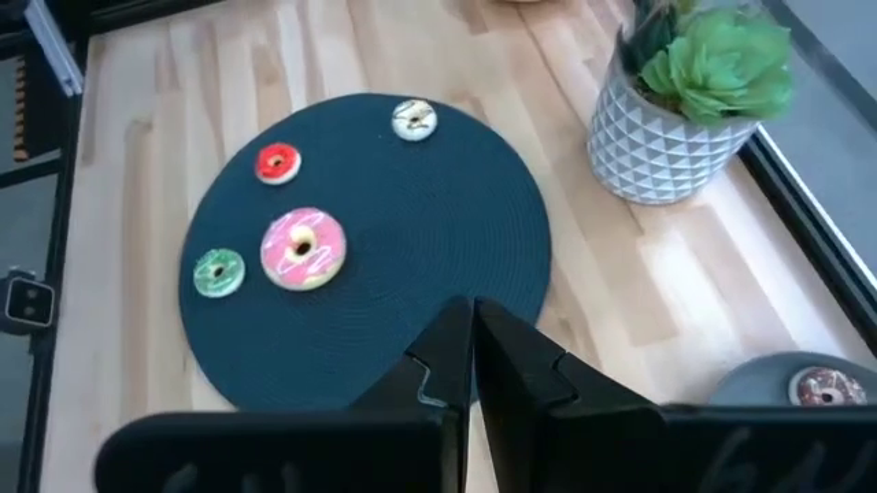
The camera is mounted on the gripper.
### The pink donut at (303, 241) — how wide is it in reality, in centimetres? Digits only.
8.2

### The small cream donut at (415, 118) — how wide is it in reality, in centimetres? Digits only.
4.9

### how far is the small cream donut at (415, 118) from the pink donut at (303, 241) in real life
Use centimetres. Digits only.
18.1

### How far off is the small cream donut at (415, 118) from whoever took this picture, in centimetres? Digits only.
49.1

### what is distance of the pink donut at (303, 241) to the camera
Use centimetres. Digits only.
44.1

